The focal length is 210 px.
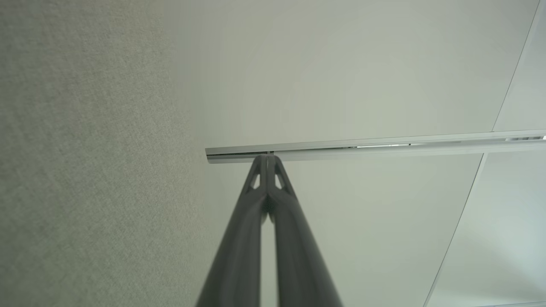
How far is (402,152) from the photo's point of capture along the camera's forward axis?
0.72 meters

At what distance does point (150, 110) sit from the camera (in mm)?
247

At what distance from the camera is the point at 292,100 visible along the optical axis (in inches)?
26.83

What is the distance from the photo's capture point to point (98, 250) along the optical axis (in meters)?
0.16

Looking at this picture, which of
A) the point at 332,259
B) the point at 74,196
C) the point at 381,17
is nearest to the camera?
the point at 74,196

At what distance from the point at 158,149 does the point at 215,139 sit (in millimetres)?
493

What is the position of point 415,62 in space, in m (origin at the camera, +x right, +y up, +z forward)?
(0.426, 0.244, 0.618)

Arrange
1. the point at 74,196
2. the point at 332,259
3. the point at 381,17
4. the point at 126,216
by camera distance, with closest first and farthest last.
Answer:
the point at 74,196
the point at 126,216
the point at 381,17
the point at 332,259

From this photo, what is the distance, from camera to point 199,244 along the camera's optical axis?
1.137 feet

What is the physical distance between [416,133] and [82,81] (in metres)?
0.85

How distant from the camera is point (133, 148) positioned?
8.34 inches

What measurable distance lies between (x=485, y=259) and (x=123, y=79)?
1352mm

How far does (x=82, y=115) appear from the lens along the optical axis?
15.8cm

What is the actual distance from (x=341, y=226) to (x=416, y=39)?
2.335 feet

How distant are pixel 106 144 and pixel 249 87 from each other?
0.53 meters

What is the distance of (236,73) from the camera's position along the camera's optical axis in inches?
25.50

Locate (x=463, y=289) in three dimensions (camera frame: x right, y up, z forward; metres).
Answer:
(0.887, -0.686, 0.910)

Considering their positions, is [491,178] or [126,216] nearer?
[126,216]

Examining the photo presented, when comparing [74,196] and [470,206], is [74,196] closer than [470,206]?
Yes

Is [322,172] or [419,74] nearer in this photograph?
[419,74]

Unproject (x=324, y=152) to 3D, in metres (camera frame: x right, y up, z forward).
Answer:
(0.183, -0.032, 0.748)

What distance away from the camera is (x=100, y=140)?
17.3 centimetres

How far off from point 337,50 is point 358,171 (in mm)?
427
